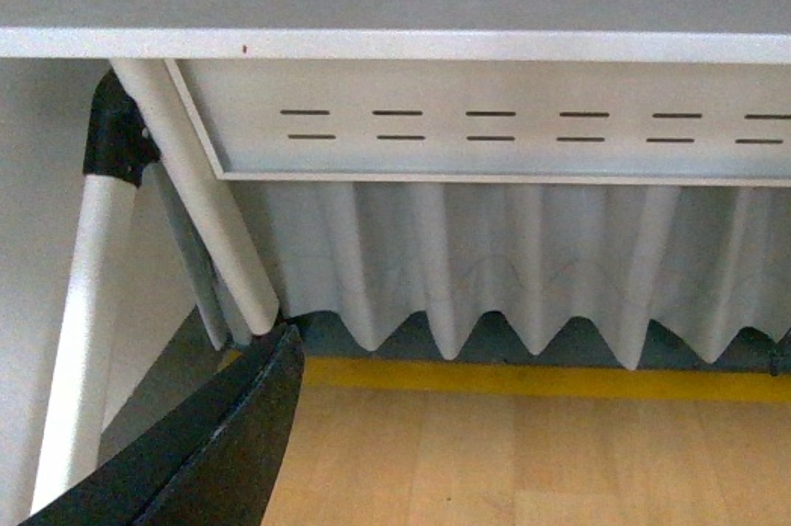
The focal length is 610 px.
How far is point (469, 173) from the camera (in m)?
0.596
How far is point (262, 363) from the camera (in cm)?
8.6
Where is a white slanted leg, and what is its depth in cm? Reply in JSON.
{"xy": [203, 209], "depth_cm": 59.8}
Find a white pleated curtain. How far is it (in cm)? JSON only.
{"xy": [573, 263], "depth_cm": 76.3}
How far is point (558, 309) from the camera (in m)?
0.797
